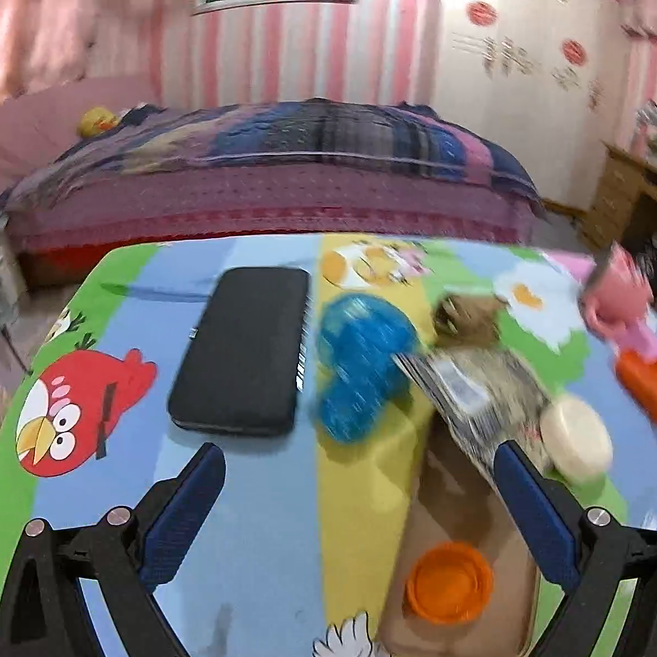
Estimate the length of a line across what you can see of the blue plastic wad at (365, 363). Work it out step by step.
Actual span ≈ 8.6 cm
Edge pixels: (354, 443), (375, 296)
Span in the image = √((375 - 354)² + (443 - 296)²) = 148 px
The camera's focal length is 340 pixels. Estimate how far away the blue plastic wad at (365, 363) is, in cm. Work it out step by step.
Depth = focal length × actual span / span in the image = 340 × 8.6 / 148 = 19.8 cm
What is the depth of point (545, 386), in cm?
23.2
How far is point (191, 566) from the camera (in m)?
0.130
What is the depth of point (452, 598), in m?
0.118
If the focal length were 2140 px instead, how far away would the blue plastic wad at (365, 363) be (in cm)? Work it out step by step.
Depth = focal length × actual span / span in the image = 2140 × 8.6 / 148 = 124.4 cm
